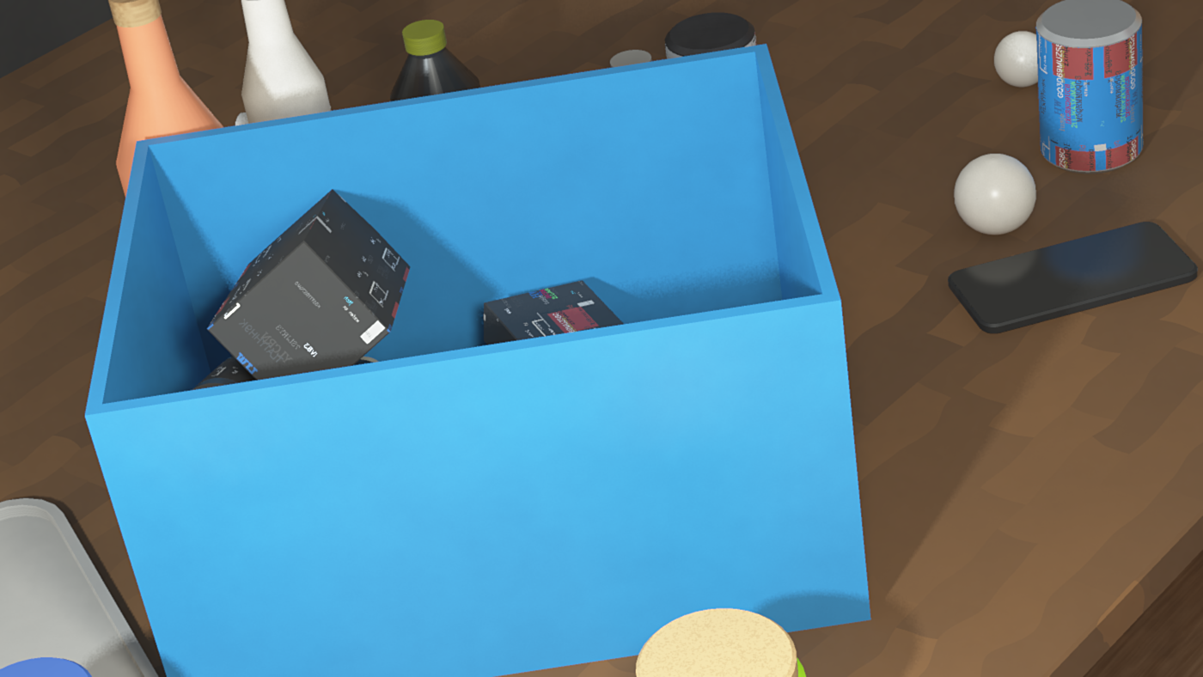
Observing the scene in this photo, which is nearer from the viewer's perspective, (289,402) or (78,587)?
(289,402)

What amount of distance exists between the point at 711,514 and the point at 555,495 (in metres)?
0.088

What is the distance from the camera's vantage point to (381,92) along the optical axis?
1.996 m

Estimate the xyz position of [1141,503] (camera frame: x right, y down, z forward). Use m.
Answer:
(0.321, 0.098, 1.423)

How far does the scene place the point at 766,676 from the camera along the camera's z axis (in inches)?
47.21

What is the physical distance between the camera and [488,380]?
125.9 centimetres

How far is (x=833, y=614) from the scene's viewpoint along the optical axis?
136.5 centimetres

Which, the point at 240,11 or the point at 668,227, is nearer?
the point at 668,227

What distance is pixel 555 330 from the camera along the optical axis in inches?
58.91

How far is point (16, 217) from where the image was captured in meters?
1.901

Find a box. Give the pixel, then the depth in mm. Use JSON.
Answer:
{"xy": [314, 295], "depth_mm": 1359}

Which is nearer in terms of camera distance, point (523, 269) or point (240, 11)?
point (523, 269)

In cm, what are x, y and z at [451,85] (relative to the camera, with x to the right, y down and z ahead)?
(-10.7, -18.1, 171.5)

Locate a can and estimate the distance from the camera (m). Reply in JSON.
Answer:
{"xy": [1090, 85], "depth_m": 1.693}

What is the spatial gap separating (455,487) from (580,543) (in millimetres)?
80

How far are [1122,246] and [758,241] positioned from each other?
26.4cm

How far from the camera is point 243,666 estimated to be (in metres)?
1.355

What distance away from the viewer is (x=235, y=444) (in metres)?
1.270

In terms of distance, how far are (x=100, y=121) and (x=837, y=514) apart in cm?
93.2
